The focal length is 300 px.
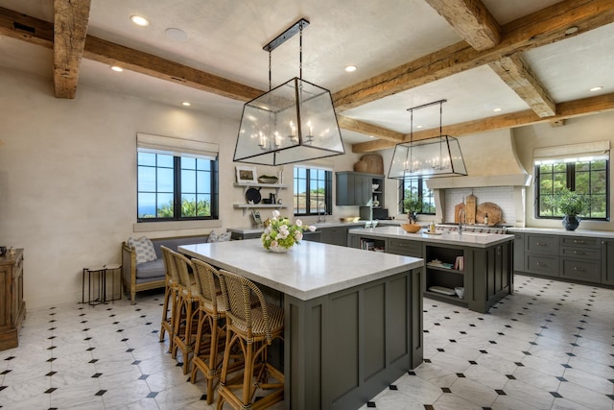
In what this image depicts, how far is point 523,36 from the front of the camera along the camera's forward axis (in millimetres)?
2662

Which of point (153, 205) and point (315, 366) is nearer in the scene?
point (315, 366)

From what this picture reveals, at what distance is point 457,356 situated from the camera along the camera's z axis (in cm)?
281

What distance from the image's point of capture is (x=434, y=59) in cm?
329

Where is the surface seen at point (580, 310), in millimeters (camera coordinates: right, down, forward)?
(3608, 1390, 3961)

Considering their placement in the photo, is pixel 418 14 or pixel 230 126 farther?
pixel 230 126

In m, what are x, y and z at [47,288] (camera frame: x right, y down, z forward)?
(-3.55, 1.14, 4.11)

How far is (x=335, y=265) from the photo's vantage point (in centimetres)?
244

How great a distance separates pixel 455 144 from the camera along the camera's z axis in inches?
190

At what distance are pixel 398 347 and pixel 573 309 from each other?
3.19 m

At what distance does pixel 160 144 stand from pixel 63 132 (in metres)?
1.25

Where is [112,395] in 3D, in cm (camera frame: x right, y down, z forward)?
(-145, 142, 225)

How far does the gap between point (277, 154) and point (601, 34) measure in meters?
3.39

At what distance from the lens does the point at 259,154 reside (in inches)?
114

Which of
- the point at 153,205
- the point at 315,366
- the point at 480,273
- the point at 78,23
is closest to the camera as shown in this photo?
the point at 315,366

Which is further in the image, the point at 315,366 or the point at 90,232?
the point at 90,232

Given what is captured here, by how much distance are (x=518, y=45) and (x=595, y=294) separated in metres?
4.29

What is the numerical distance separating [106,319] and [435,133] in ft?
22.4

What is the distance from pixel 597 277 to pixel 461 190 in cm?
296

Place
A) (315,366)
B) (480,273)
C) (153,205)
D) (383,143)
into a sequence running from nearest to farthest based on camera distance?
(315,366)
(480,273)
(153,205)
(383,143)

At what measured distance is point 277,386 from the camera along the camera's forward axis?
215 cm

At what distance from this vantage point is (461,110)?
5.37 metres

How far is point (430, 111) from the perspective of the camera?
5402 mm
